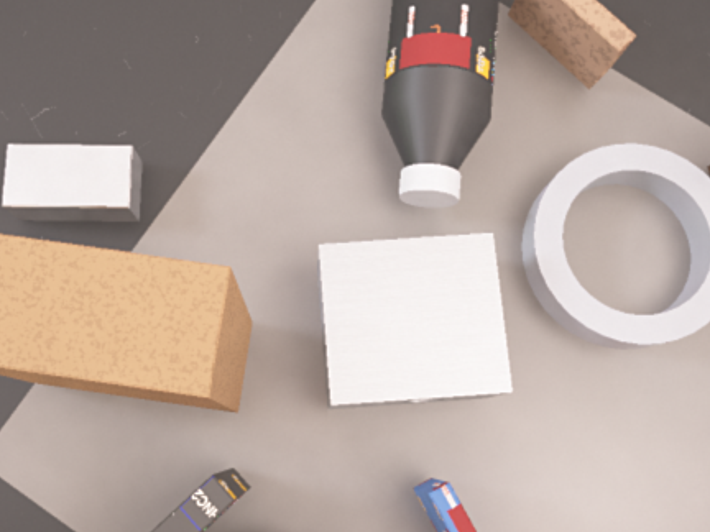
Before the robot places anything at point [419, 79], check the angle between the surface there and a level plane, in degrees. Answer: 26
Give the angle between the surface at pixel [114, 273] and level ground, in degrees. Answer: 0
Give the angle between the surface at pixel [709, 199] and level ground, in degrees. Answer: 1
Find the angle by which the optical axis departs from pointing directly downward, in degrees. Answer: 13
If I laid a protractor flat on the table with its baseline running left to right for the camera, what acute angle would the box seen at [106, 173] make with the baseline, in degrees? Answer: 0
